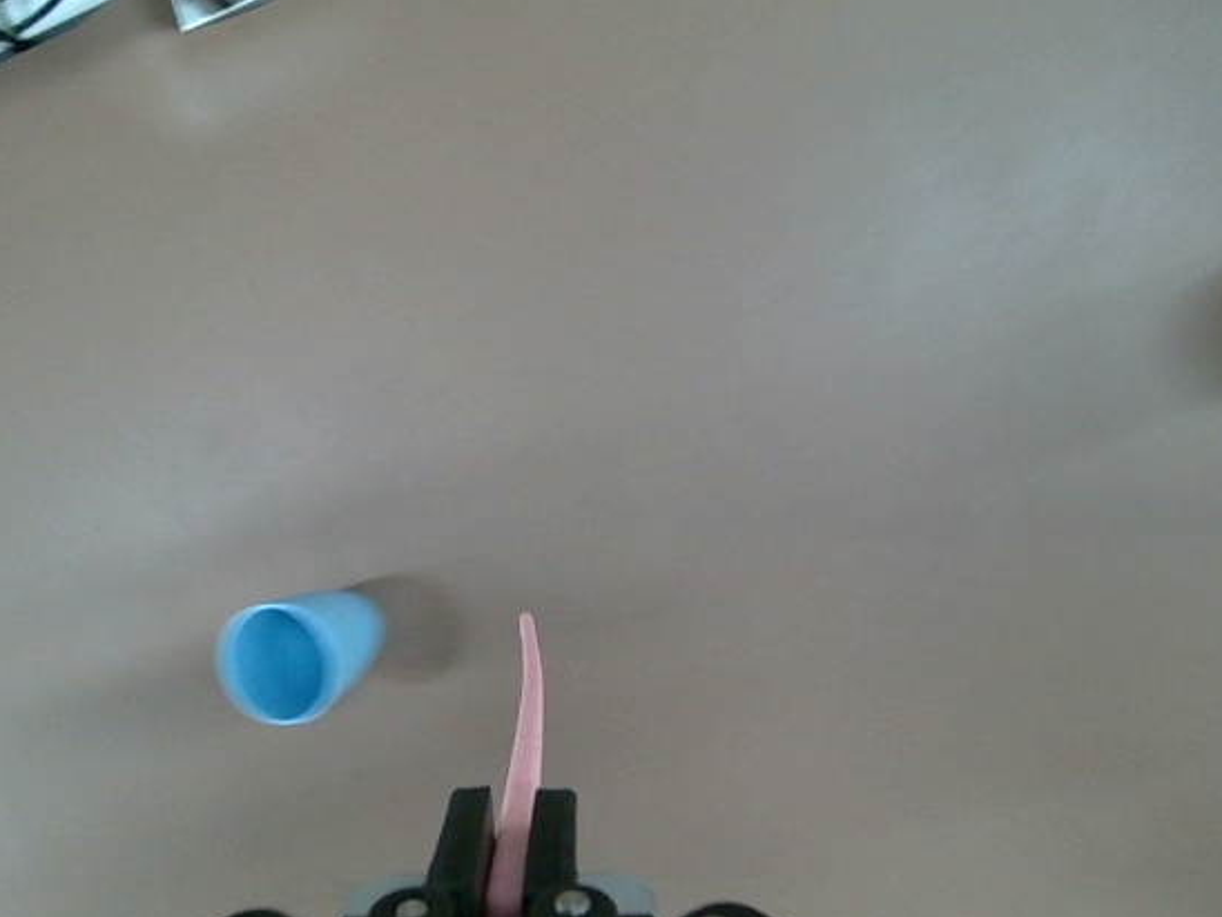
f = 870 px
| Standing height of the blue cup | 9.9 cm |
